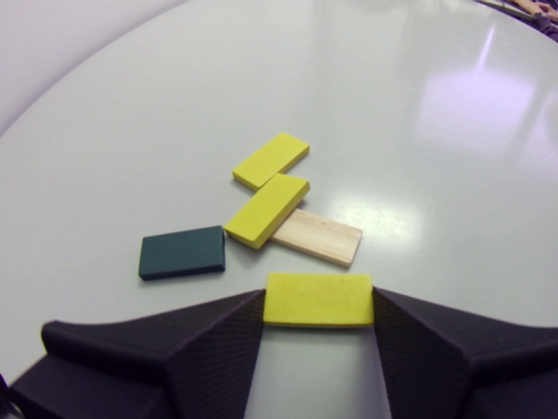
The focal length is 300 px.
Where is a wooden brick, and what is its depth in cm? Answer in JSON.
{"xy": [318, 237], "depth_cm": 13.3}
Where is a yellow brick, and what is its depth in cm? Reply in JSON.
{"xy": [317, 300], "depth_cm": 14.2}
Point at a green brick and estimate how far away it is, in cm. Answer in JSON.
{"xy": [182, 253], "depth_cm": 12.5}
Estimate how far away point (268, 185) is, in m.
0.15
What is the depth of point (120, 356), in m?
0.04
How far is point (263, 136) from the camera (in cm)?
18.2
